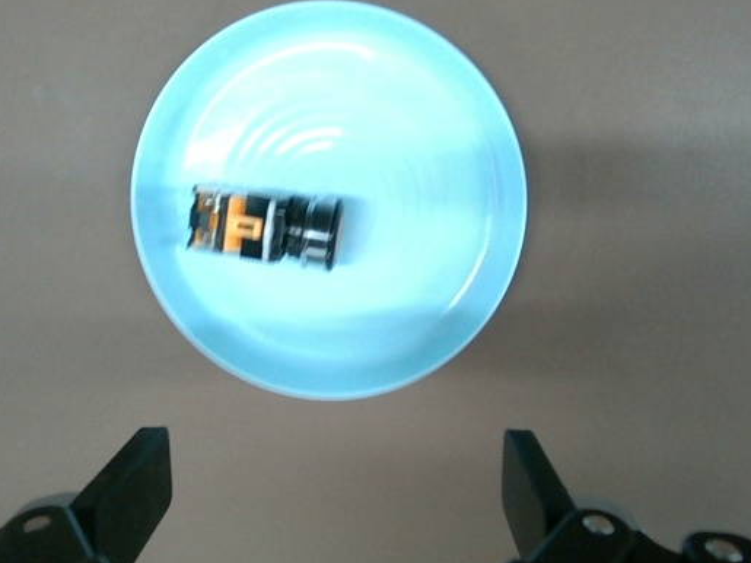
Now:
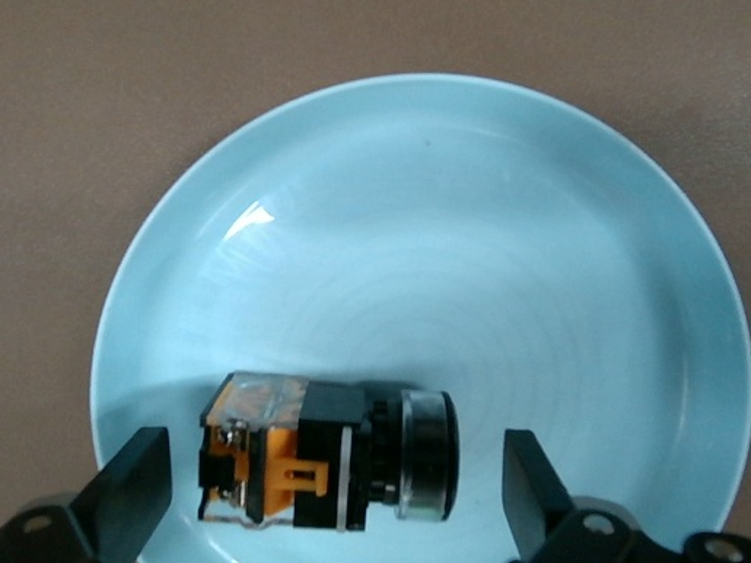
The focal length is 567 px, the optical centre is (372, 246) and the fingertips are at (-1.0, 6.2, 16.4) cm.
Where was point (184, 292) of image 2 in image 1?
[192, 129]
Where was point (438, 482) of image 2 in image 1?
[323, 241]
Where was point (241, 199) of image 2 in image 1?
[228, 73]
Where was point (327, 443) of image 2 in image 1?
[261, 208]
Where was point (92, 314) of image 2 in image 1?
[136, 135]
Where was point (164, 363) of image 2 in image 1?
[177, 171]
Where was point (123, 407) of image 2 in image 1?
[151, 192]
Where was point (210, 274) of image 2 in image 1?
[208, 120]
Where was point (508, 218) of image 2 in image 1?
[392, 97]
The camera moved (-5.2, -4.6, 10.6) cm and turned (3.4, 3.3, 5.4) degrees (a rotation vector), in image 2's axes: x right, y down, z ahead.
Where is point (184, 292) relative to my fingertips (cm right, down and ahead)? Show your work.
Match in image 1: (192, 129)
Lens distortion: small
Without the rotation = (192, 129) rotated by (-3.4, -3.3, -5.4) degrees = (148, 181)
Shift in y = 181 - 292 = -111 px
Pixels from centre = 181 - 246 = -65 px
Depth = (focal length × move down - pixels from centre × move ahead) / shift = (567 × (-4.6) - (-65) × 10.6) / (-111) = (-2608.2 - (-689)) / (-111) = -1919.2 / (-111) = 17.3 cm
Right of the camera = (x - centre x) × depth / focal length = (184 - 372) × 17.3 / 567 = -5.7 cm
Down from the camera = (y - centre y) × depth / focal length = (292 - 246) × 17.3 / 567 = 1.4 cm
Offset = (right, down, depth) - fingertips = (-5.7, 1.4, 17.3) - (-1.0, 6.2, 16.4) = (-4.7, -4.8, 0.9) cm
Between the fingers? no
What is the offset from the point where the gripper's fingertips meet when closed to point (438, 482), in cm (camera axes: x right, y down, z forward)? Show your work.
Match in image 1: (323, 241)
Lens distortion: small
Without the rotation = (323, 241) rotated by (-3.4, -3.3, -5.4) degrees = (291, 281)
Shift in y = 281 - 482 = -201 px
Pixels from centre = 281 - 246 = 35 px
Depth = (focal length × move down - pixels from centre × move ahead) / shift = (567 × (-4.6) - 35 × 10.6) / (-201) = (-2608.2 - 371) / (-201) = -2979.2 / (-201) = 14.8 cm
Right of the camera = (x - centre x) × depth / focal length = (438 - 372) × 14.8 / 567 = 1.7 cm
Down from the camera = (y - centre y) × depth / focal length = (482 - 246) × 14.8 / 567 = 6.2 cm
Offset = (right, down, depth) - fingertips = (1.7, 6.2, 14.8) - (-1.0, 6.2, 16.4) = (2.7, 0.0, -1.6) cm
Between the fingers? maybe
